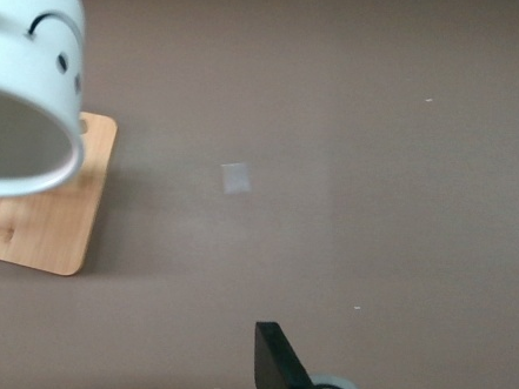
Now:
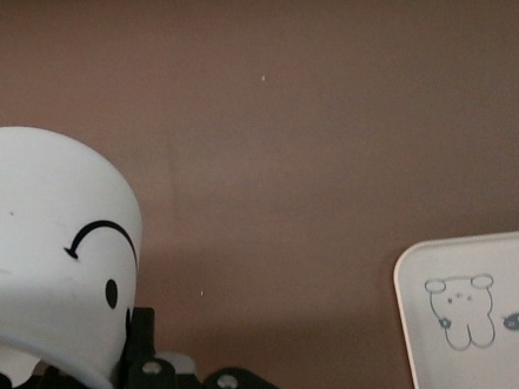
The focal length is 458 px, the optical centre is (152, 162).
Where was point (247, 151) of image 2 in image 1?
[416, 172]
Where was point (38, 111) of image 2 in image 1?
[196, 98]
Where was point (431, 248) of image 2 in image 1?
out of view
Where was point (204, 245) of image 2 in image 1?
[366, 262]
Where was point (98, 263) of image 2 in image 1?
moved
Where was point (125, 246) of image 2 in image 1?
moved
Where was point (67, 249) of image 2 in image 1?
moved
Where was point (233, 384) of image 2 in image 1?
on the gripper
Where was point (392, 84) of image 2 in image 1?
out of view
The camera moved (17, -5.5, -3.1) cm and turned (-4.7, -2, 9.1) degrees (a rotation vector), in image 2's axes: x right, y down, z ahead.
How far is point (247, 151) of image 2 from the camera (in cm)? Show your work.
Match in image 1: (416, 172)
Lens distortion: small
With the camera's turn undone = (416, 172) rotated by (4.7, 2, -9.1) degrees = (434, 90)
Disparity in x = 434 - 247 = 187 px
Pixels from centre = 434 - 152 = 282 px
Depth = (focal length * move right - pixels from centre * move ahead) / disparity = (458 * 17 - 282 * (-3.1)) / 187 = (7786 - (-874.2)) / 187 = 8660.2 / 187 = 46.3 cm
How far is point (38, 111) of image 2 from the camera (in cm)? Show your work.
Match in image 1: (196, 98)
Lens distortion: small
With the camera's turn undone = (196, 98) rotated by (4.7, 2, -9.1) degrees = (199, 51)
Disparity in x = 199 - 38 = 161 px
Pixels from centre = 199 - 152 = 47 px
Depth = (focal length * move right - pixels from centre * move ahead) / disparity = (458 * 17 - 47 * (-3.1)) / 161 = (7786 - (-145.7)) / 161 = 7931.7 / 161 = 49.3 cm
